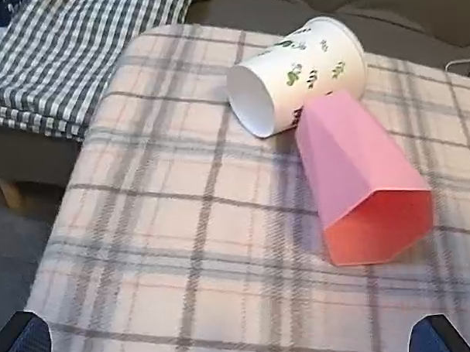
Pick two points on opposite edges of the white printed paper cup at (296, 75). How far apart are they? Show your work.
Physical size ≈ 10.1 cm
Edges: (231, 104), (361, 47)
Size in the image = √((361 − 231)² + (104 − 47)²) = 142 px
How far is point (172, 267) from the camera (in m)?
0.252
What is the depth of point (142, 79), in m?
0.358
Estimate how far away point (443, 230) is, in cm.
29.5
